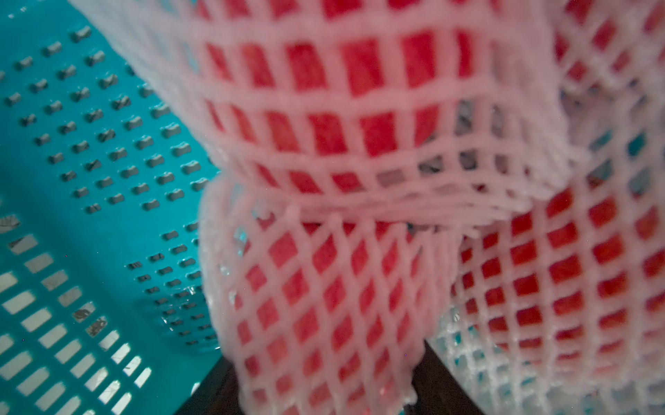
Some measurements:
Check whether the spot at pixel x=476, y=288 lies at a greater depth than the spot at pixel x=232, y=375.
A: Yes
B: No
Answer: A: Yes
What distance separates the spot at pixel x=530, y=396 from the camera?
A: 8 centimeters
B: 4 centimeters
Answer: A: 8 centimeters
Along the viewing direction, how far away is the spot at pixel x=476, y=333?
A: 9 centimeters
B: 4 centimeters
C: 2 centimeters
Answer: A: 9 centimeters
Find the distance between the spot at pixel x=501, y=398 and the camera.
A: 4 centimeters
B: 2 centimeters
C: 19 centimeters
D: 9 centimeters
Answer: D: 9 centimeters
